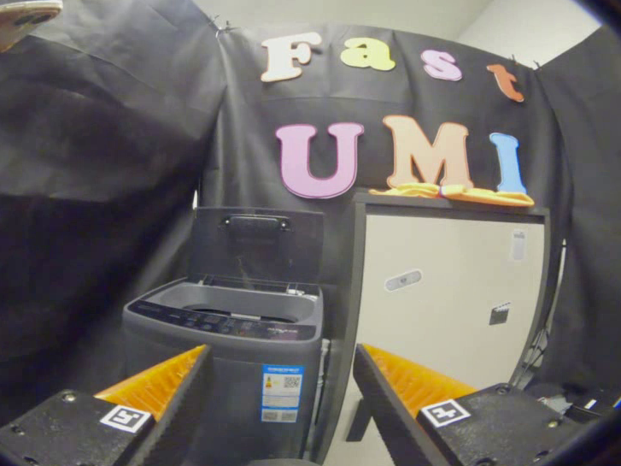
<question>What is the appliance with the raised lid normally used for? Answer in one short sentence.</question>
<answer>It is used for washing clothes.</answer>
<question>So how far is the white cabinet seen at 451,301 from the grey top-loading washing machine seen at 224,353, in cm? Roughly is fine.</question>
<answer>Approx. 35 centimetres</answer>
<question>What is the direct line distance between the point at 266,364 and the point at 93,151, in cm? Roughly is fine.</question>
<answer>Approx. 56 centimetres</answer>
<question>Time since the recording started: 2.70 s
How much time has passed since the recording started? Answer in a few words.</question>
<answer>2.70 seconds</answer>
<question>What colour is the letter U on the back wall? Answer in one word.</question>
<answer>Pink</answer>
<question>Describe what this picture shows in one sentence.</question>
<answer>A two-fingered gripper faces a grey washing machine with its lid open and a white cabinet, in front of black sheeting with colourful letters spelling "Fast UMI".</answer>
